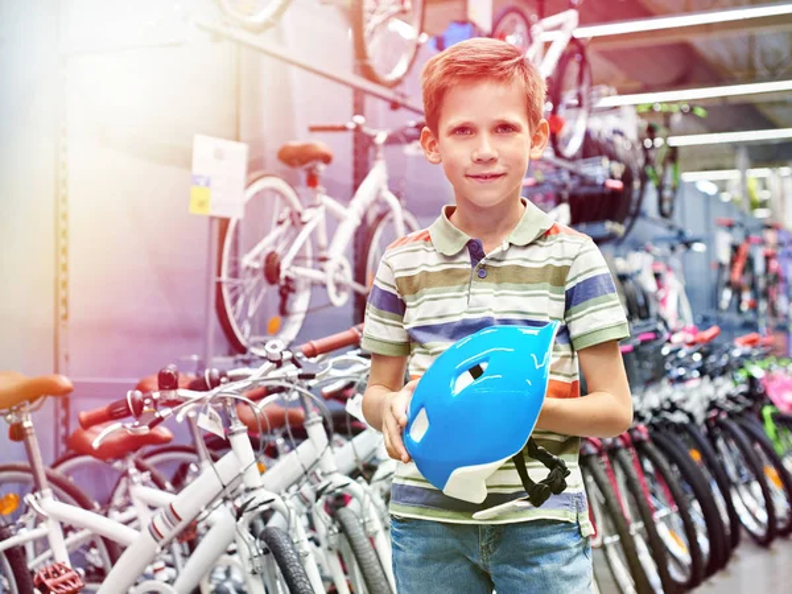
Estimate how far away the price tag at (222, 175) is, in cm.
321.3
